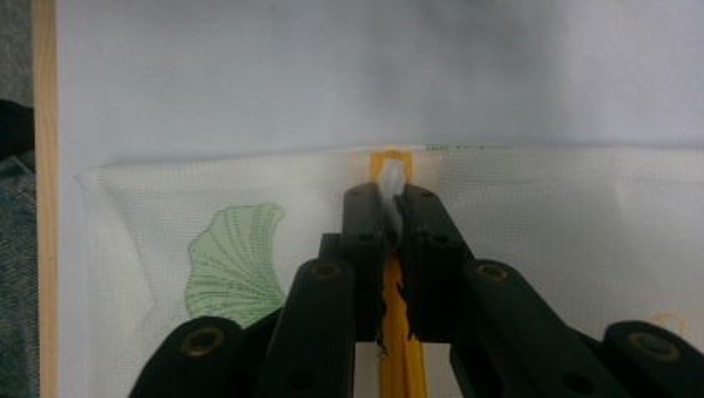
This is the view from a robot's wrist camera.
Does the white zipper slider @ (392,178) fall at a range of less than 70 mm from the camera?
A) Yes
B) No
B)
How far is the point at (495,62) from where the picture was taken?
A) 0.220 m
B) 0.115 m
B)
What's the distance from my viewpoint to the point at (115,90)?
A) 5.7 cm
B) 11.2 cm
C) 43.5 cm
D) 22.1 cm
B)
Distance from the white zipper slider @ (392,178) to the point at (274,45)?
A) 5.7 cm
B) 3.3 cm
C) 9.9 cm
A)
